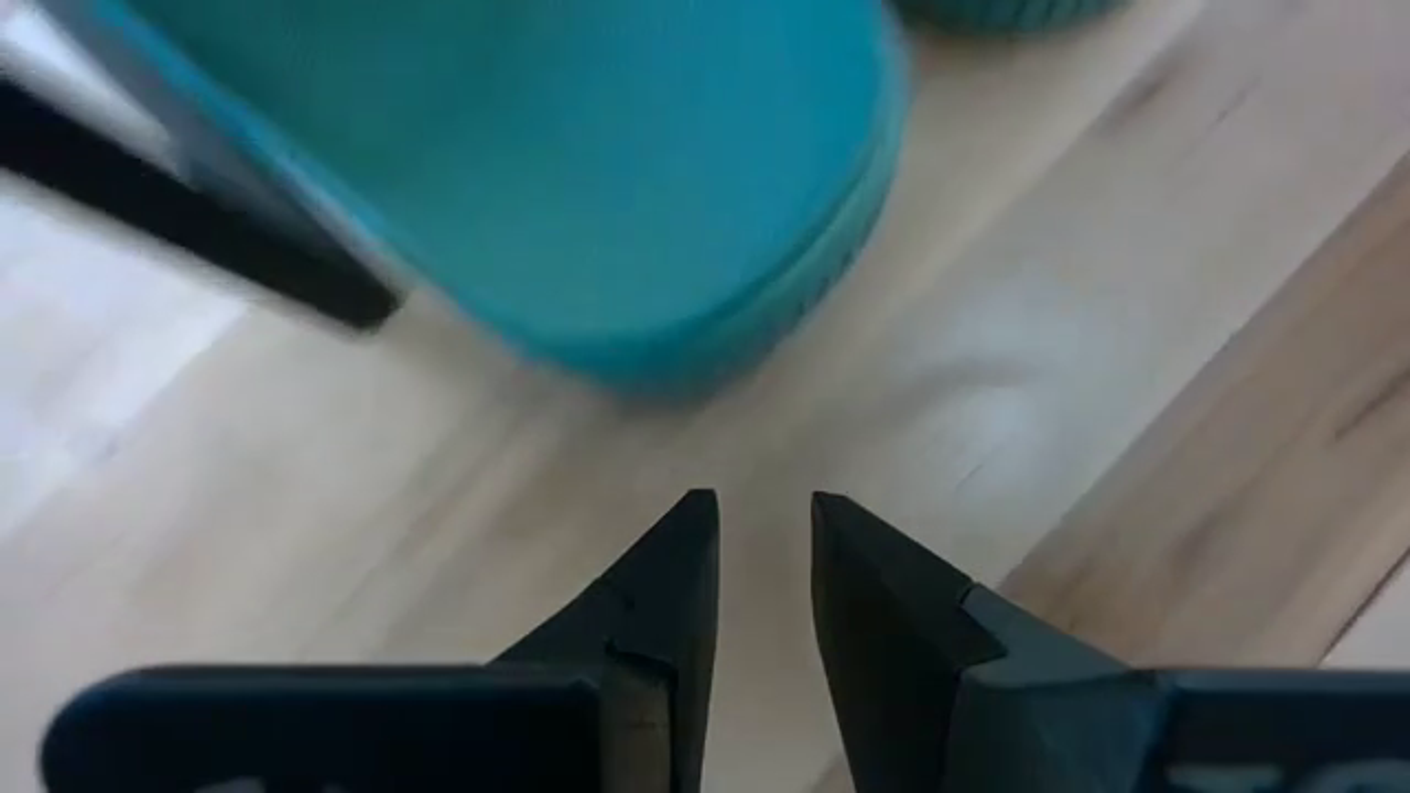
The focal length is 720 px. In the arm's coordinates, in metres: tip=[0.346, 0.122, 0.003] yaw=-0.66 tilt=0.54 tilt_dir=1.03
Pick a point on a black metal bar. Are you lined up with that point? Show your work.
Black metal bar: at (56, 153)
Spot straight below the gripper: (775, 528)
Error right in the picture: about -0.074 m
Error up in the picture: about 0.038 m
Picture right, in the arm's axes = (cos(yaw), sin(yaw)) = (cos(-0.66), sin(-0.66)) = (0.790, -0.613)
Picture up, in the arm's axes = (-sin(yaw), cos(yaw)) = (0.613, 0.790)
Move = error right * picture right + error up * picture up = -0.074 * (0.790, -0.613) + 0.038 * (0.613, 0.790) = (-0.035, 0.075) m
New position = tip + move = (0.346, 0.122) + (-0.035, 0.075) = (0.311, 0.197) m
Distance to move = sqrt((-0.035)^2 + 0.075^2) = 0.083 m
Lined up (within 0.02 m)? 0.083 >= 0.02, so no
